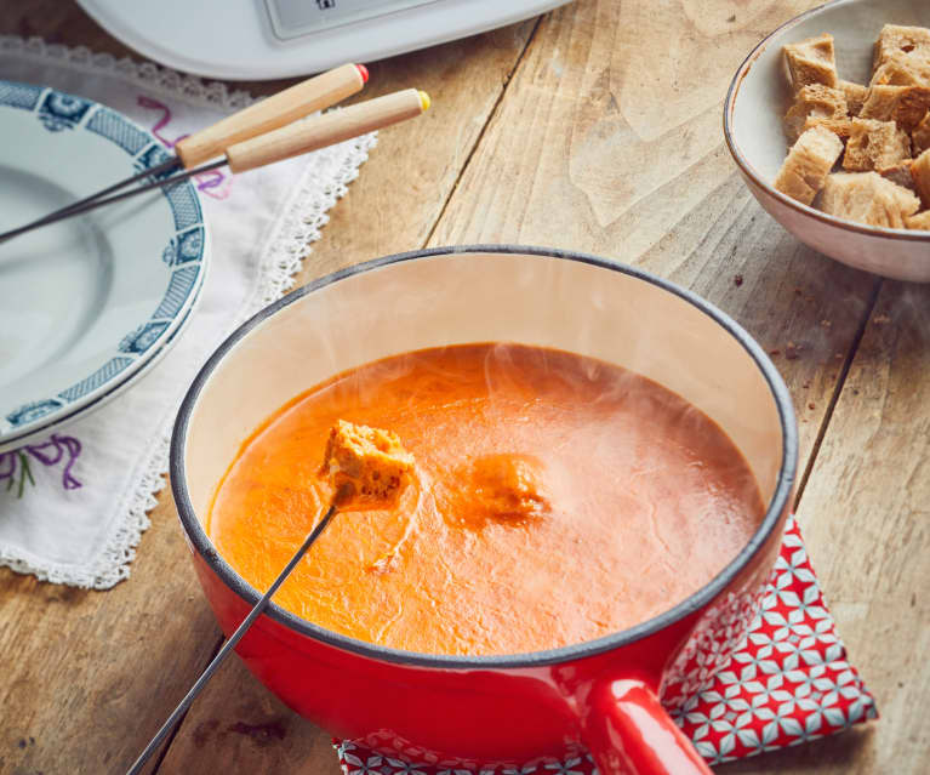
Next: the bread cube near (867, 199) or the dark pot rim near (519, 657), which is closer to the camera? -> The dark pot rim is the nearer one.
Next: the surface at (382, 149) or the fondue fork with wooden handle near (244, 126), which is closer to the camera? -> The fondue fork with wooden handle near (244, 126) is the nearer one.
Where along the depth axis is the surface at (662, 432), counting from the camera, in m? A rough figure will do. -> Close to 0.62 m.
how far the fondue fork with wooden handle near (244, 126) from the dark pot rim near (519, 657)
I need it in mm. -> 290 mm or so.
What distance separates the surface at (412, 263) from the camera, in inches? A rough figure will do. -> The surface at (412, 263) sits about 25 in away.
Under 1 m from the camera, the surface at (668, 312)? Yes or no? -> yes
